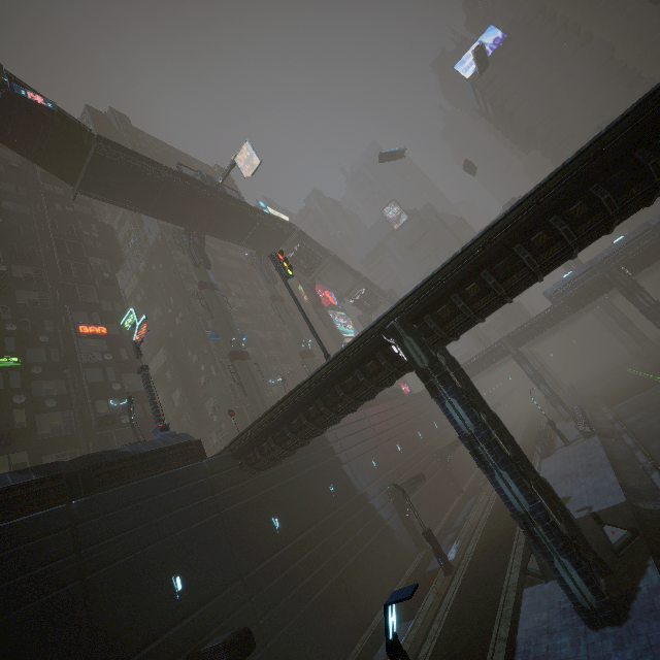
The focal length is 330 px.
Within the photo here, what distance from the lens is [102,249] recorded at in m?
37.8

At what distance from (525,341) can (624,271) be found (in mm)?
12467

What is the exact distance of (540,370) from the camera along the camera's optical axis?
57688mm

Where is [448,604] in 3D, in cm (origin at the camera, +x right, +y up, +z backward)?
(588, -1369, -1644)

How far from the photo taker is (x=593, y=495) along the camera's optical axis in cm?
1872

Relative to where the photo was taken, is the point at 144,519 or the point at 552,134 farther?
the point at 552,134

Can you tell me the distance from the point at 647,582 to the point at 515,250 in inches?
469

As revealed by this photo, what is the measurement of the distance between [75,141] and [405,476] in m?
39.9

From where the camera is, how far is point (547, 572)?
14.3m

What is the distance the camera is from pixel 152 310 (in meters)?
47.7

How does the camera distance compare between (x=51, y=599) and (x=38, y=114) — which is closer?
(x=51, y=599)

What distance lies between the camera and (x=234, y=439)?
18.2m

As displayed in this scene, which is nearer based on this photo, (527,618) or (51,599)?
(51,599)

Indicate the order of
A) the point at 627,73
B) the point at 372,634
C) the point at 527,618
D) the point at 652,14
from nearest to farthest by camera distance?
the point at 527,618 < the point at 372,634 < the point at 627,73 < the point at 652,14

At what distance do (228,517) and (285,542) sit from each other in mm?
3922

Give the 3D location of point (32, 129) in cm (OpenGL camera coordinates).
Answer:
(-2299, 1550, -2550)

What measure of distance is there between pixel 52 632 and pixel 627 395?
5498 centimetres

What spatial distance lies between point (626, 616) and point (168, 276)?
47.1m

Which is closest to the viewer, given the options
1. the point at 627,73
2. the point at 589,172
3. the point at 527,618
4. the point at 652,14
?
the point at 589,172

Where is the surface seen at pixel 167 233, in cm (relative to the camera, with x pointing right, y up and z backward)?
(-2224, 1320, -4519)

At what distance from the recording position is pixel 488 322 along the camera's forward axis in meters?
65.7

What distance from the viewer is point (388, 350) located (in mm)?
14336

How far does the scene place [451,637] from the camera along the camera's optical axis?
13906 mm
